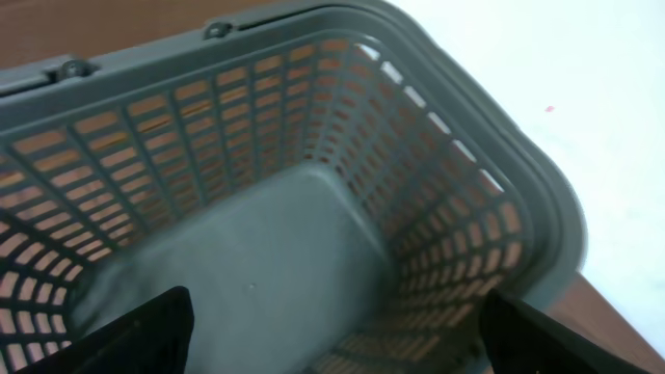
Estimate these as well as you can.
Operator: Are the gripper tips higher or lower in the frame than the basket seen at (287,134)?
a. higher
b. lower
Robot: b.
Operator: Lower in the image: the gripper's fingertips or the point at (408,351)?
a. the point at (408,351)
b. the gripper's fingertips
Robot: a.
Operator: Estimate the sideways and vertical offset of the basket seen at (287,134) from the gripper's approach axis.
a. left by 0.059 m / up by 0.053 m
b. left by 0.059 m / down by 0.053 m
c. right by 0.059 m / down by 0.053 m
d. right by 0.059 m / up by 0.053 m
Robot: b.
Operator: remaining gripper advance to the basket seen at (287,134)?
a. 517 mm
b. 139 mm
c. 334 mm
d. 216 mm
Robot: c.
